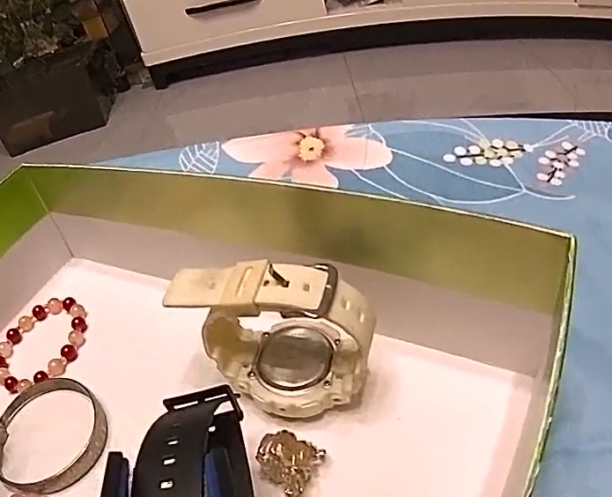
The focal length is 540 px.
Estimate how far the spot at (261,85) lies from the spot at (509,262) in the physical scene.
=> Just about 150 centimetres.
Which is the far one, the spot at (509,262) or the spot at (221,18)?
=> The spot at (221,18), it's more distant.
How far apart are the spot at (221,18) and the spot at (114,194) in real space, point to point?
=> Roughly 147 centimetres.
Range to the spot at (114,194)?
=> 25 centimetres from the camera.
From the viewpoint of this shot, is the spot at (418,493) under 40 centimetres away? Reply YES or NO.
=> YES.
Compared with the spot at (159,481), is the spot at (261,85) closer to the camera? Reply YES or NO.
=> NO.
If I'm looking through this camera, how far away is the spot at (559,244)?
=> 16 centimetres, roughly.
